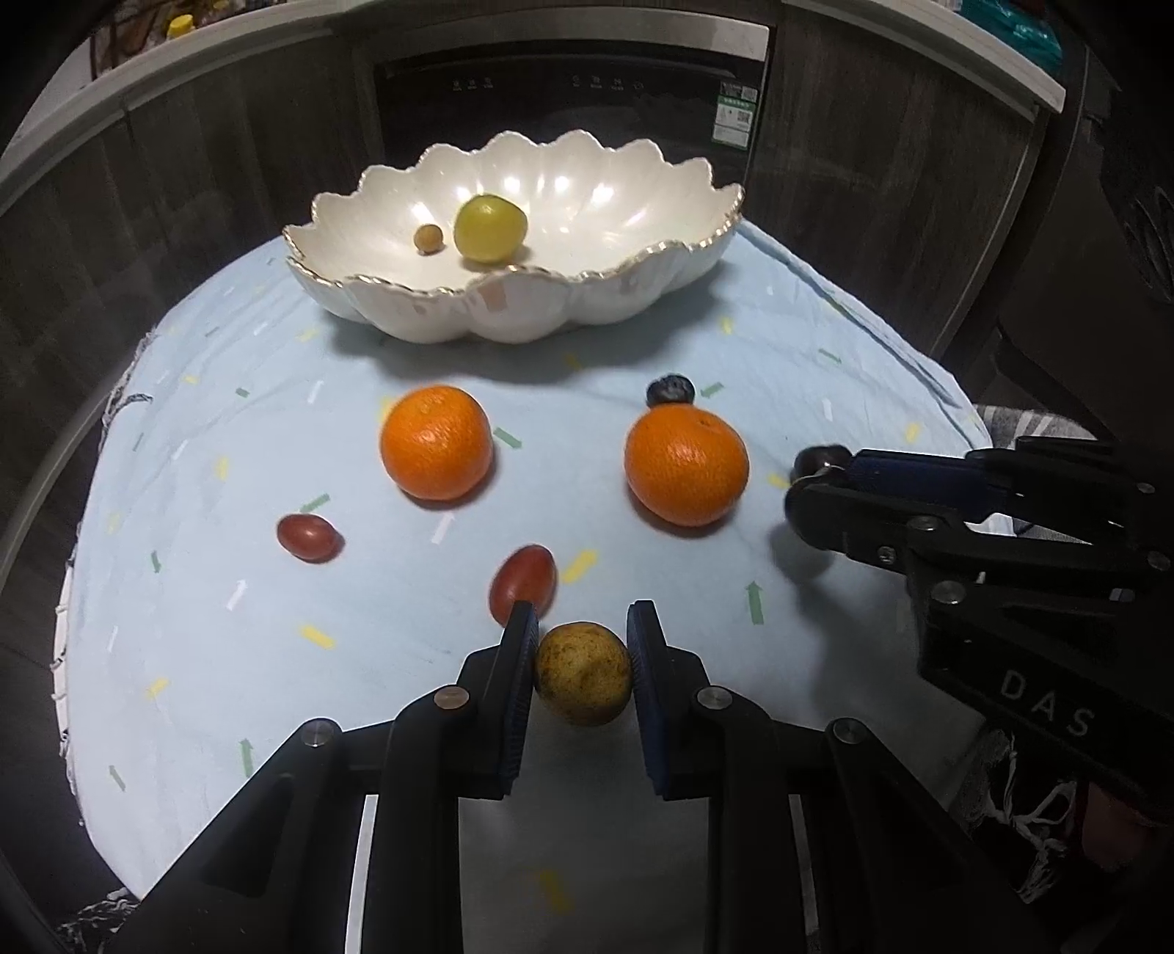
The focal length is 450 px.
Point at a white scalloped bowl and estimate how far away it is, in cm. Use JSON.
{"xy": [625, 227], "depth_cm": 29.3}
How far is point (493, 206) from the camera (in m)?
0.23
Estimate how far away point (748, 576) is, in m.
0.15
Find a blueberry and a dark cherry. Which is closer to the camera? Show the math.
Blueberry: pixel (674, 389), depth ≈ 19.3 cm
Dark cherry: pixel (303, 534), depth ≈ 14.8 cm
Depths: 14.8 < 19.3
Closer: dark cherry
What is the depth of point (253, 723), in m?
0.12
